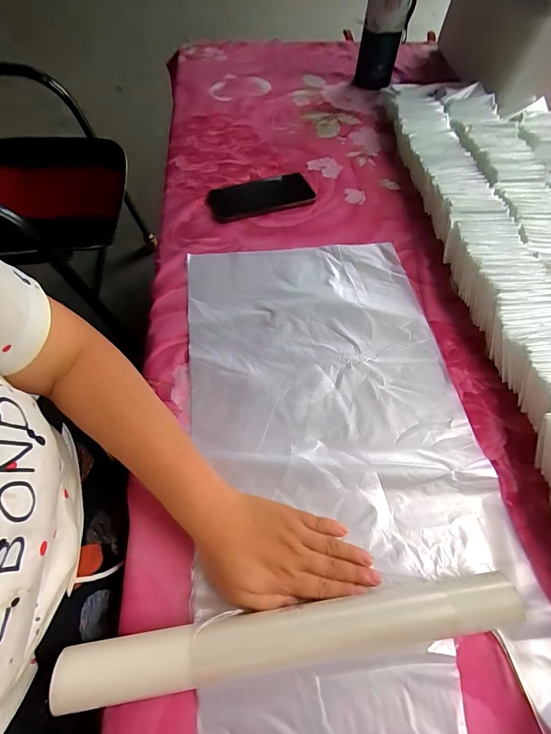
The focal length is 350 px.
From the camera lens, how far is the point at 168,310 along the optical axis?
45.9 cm

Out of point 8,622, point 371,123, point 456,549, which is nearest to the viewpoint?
point 8,622

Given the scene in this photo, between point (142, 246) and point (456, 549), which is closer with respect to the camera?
point (456, 549)

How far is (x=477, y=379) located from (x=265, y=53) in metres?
0.74

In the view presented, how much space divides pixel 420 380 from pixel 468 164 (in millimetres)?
382

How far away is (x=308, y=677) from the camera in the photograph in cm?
28.2

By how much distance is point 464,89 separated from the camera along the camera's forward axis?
63.2cm

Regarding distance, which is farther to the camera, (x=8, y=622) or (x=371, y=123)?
(x=371, y=123)

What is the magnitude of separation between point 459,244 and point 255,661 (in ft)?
1.70

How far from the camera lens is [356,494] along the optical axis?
1.151 ft

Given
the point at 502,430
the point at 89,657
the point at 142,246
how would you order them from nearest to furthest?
the point at 89,657 → the point at 502,430 → the point at 142,246

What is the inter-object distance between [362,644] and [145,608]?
0.596 feet

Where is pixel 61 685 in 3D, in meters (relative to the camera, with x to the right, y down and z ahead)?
(-0.151, 0.225, 0.248)

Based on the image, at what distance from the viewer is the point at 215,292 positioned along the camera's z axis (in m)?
0.47

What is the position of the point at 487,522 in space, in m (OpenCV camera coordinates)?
(0.208, 0.153, 0.345)

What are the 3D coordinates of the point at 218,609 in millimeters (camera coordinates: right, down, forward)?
(-47, 202, 292)

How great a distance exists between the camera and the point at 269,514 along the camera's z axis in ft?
1.05

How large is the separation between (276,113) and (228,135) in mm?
109

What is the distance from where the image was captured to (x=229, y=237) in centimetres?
52.2

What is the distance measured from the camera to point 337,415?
394mm

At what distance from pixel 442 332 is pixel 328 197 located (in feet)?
0.97

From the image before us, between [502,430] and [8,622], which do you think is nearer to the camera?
[8,622]

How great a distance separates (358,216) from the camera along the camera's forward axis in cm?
55.9
